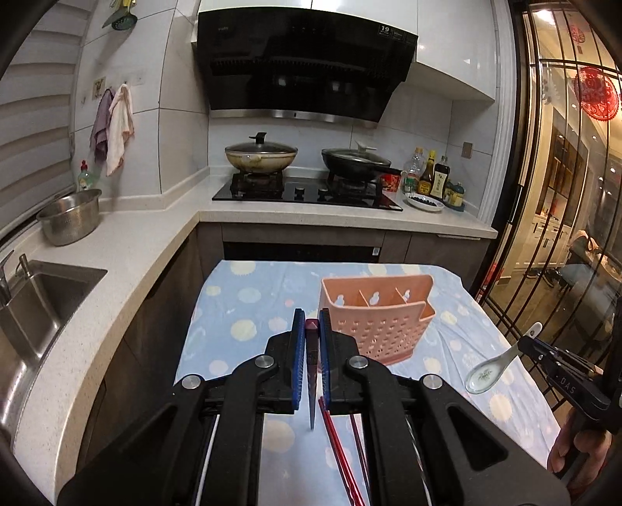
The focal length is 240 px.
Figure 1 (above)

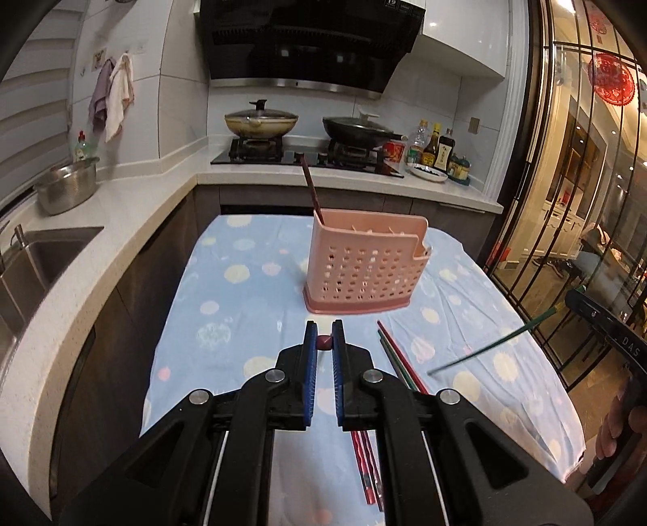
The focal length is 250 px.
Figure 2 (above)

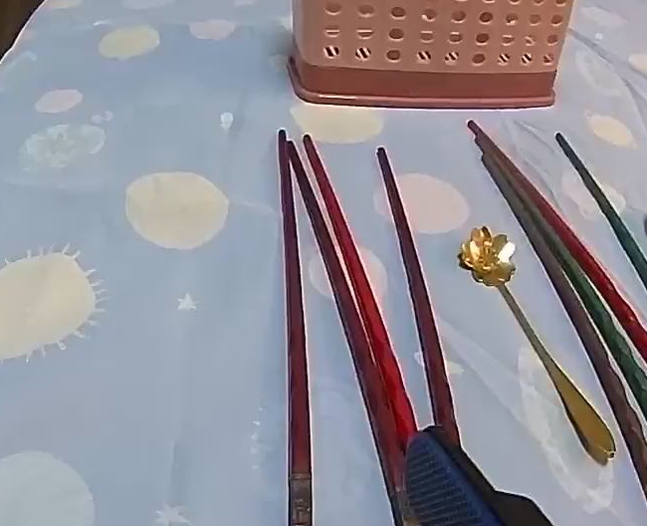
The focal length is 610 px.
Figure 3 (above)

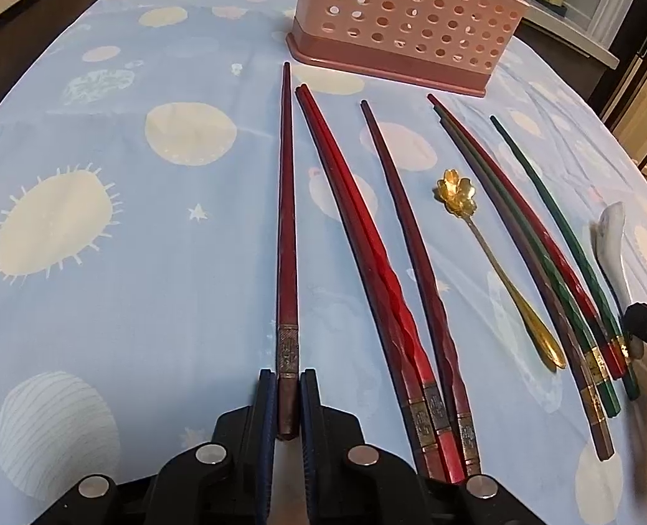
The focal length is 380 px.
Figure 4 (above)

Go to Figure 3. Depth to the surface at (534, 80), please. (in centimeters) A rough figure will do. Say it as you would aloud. Thirty-nine centimetres
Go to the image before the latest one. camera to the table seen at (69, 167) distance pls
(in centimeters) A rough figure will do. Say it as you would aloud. Thirty centimetres
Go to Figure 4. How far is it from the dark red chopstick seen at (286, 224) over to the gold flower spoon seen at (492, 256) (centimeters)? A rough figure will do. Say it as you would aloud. Eleven centimetres
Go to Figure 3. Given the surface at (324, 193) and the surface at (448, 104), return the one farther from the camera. The surface at (448, 104)
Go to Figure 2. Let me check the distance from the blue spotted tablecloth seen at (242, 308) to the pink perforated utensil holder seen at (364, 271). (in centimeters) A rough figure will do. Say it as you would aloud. Nineteen centimetres
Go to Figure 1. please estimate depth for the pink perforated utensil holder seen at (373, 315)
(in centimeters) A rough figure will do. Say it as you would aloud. Twenty-nine centimetres
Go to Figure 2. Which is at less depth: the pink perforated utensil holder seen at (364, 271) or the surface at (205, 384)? The surface at (205, 384)
